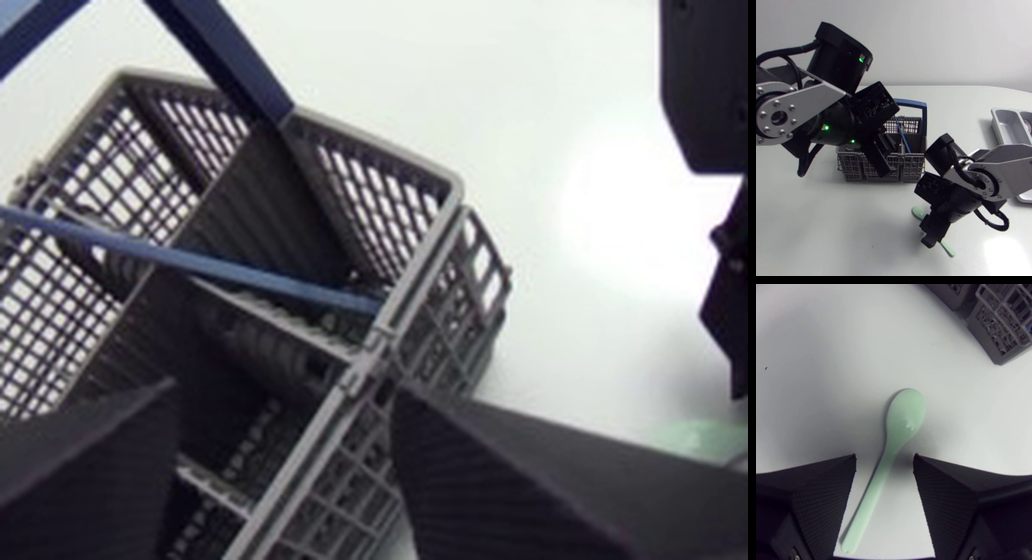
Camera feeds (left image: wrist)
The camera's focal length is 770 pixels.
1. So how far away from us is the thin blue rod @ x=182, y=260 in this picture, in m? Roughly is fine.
About 0.23 m.
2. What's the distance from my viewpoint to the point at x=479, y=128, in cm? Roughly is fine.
That's 37 cm.
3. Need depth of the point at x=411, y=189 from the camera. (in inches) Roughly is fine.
The camera is 9 in from the point at x=411, y=189.
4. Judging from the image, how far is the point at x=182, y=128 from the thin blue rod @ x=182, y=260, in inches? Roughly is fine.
roughly 3 in
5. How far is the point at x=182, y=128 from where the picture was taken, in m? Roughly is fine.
Somewhere near 0.29 m.
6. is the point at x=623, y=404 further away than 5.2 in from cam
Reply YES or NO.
YES
